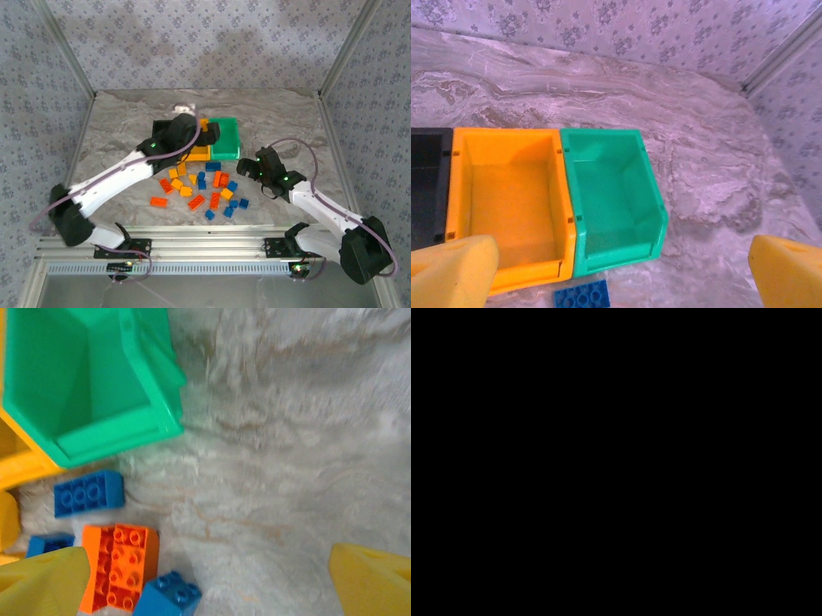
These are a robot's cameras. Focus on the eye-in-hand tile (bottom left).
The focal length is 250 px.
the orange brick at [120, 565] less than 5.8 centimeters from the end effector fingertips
nope

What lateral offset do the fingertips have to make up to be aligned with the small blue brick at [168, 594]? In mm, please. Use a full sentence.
The lateral shift required before the jaws line up with the small blue brick at [168, 594] is 26 millimeters left.

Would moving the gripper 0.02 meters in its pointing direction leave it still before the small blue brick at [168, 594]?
yep

